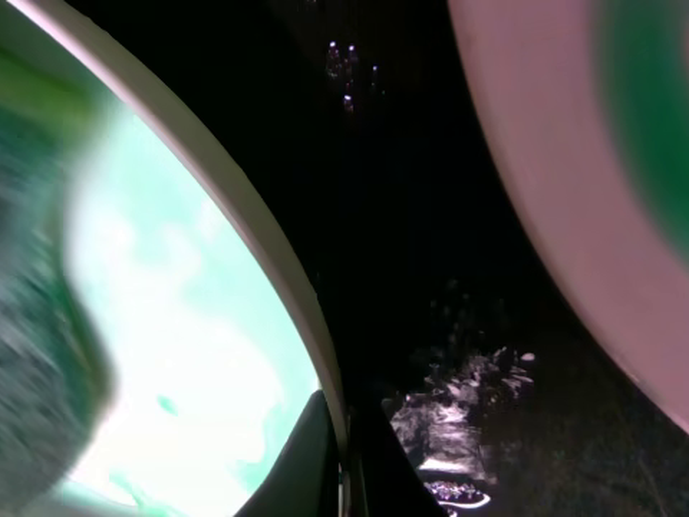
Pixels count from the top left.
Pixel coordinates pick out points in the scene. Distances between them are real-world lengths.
A straight line from pixel (82,474) to pixel (434,476) would be 104 mm long.
The depth of pixel (250,300) is 96 mm.
Pixel (250,300) and pixel (477,464) are 61 mm apart.
The direct distance between pixel (89,272) and pixel (394,49) works out to 82 mm.
Pixel (154,466) appears at a camera distance of 130 mm.
From the viewpoint of this photo, pixel (434,476) is 106 mm away.
